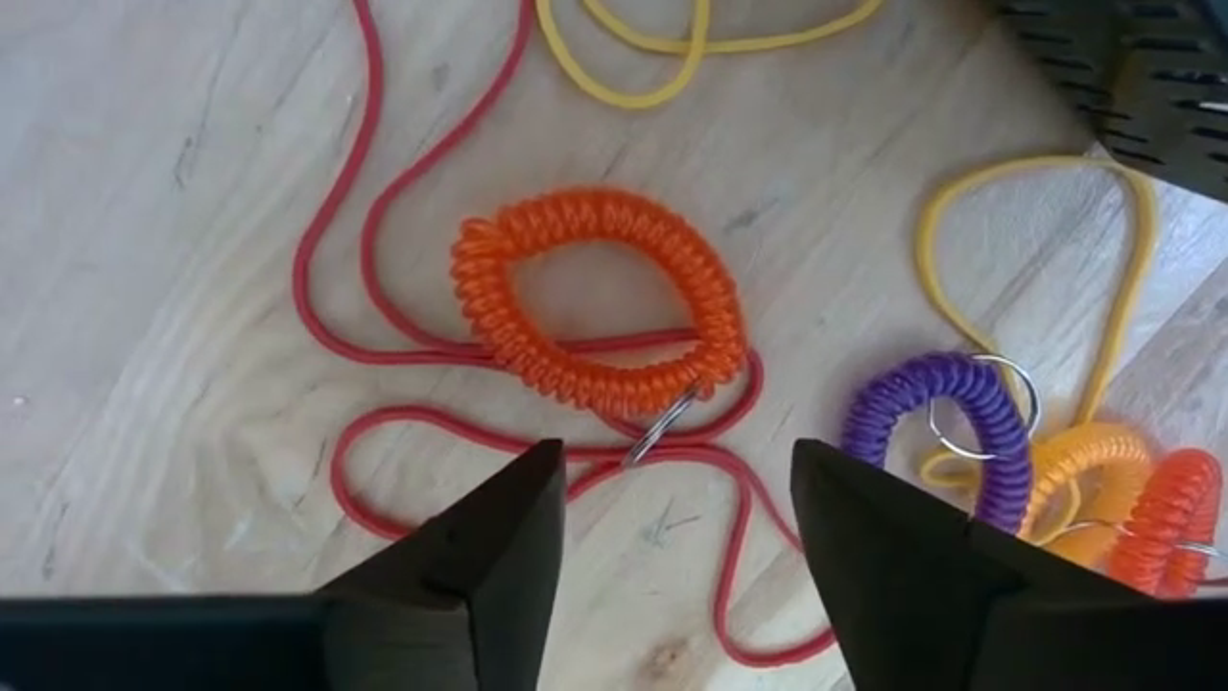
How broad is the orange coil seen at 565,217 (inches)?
1.9
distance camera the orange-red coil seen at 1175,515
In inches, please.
6.2
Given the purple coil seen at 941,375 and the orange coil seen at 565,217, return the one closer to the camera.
orange coil
